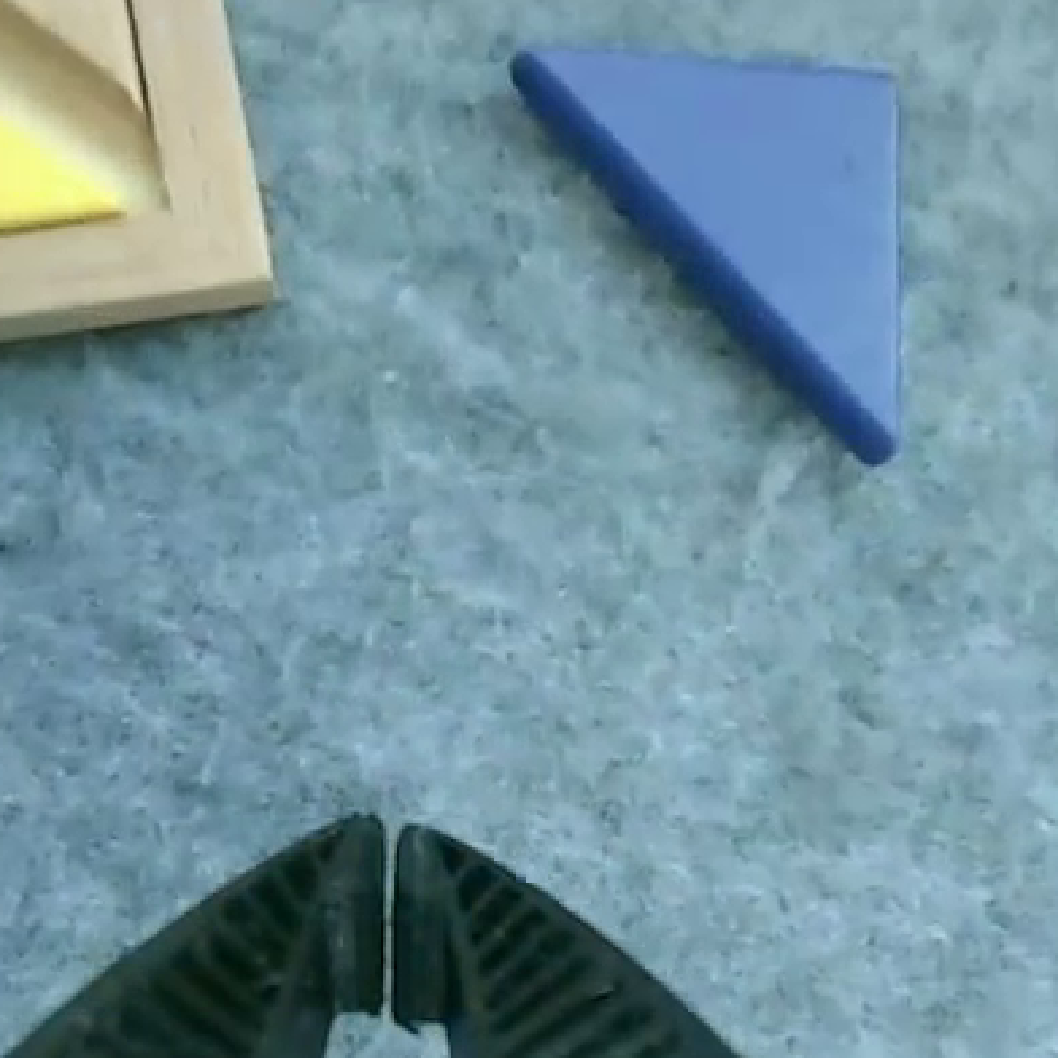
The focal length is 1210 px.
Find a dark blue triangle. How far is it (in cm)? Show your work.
Location: (757, 203)
Opposite edges: (684, 273), (893, 78)
Apparent size = sqrt((893 - 684)^2 + (273 - 78)^2) = 286 px
Actual size ≈ 3.9 cm
Depth = focal length * actual size / apparent size = 1210 * 3.9 / 286 = 16.5 cm
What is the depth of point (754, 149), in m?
0.152
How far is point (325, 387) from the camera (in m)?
0.150
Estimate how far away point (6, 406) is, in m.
0.145
